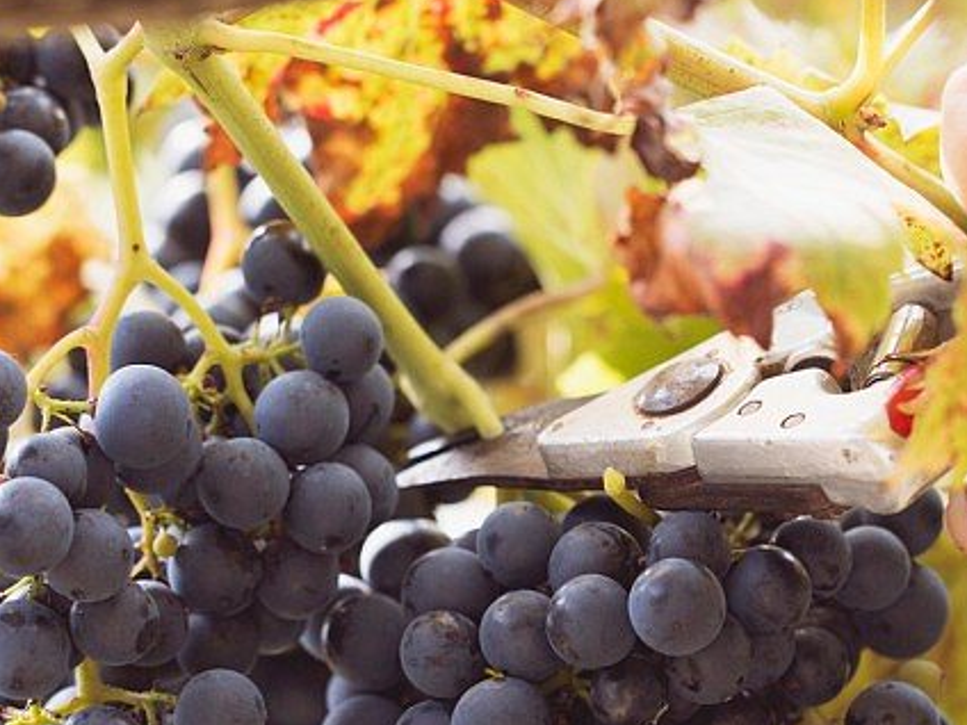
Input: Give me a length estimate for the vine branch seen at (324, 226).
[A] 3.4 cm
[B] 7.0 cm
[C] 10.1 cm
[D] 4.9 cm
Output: [C] 10.1 cm
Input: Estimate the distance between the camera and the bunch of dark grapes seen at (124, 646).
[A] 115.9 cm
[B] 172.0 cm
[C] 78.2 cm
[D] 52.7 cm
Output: [D] 52.7 cm
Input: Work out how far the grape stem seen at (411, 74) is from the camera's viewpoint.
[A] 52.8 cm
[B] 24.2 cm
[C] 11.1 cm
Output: [A] 52.8 cm
